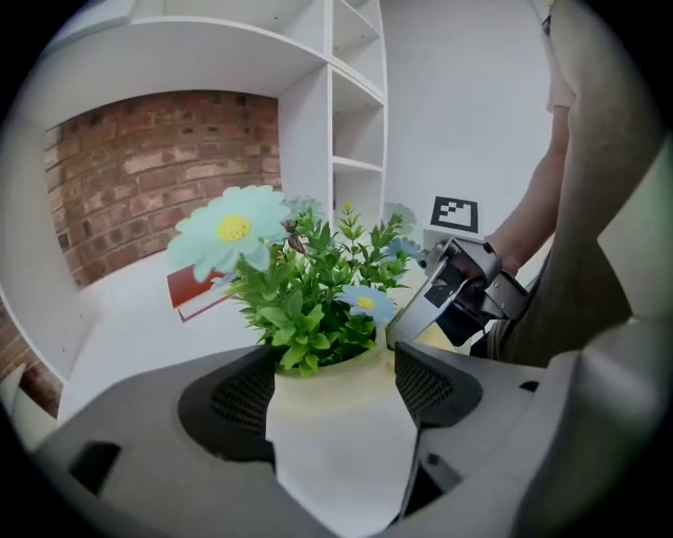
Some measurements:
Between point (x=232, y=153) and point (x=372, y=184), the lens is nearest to point (x=232, y=153).
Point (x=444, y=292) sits 13.3 centimetres from the camera.
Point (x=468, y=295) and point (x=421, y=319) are 8.2 centimetres apart.
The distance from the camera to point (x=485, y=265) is 11.5 centimetres.
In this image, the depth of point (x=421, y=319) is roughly 13.7 centimetres.
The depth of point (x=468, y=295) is 15.7 centimetres.
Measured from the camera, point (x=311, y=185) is 39.9 centimetres away.
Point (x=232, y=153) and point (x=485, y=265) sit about 66.3 centimetres from each other.
